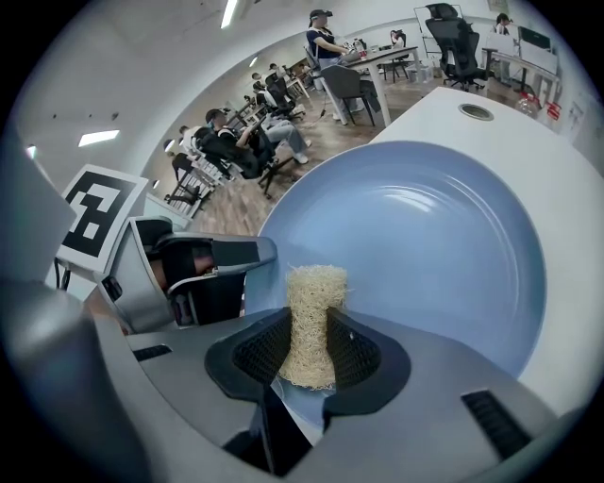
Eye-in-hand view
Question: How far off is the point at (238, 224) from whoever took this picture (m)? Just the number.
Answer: 1.909

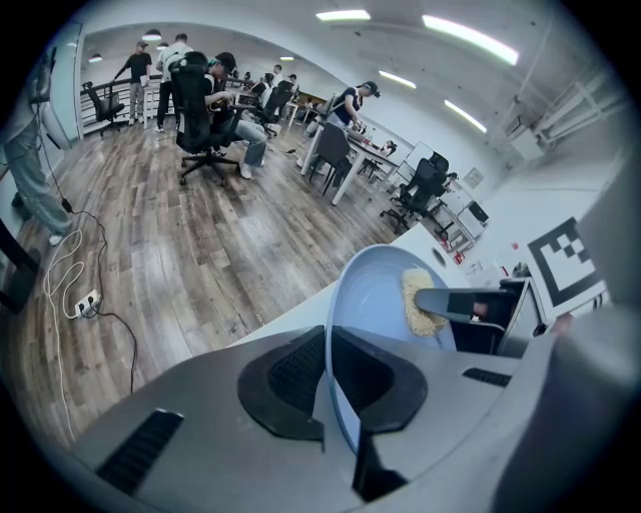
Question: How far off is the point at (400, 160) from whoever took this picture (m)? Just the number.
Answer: 4.245

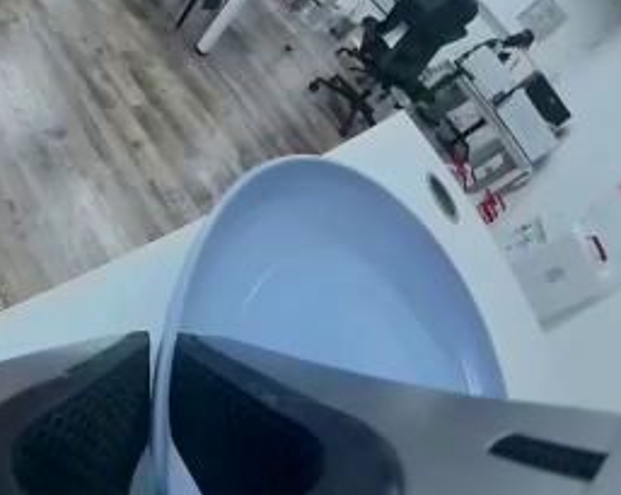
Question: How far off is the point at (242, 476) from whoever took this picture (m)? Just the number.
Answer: 0.090

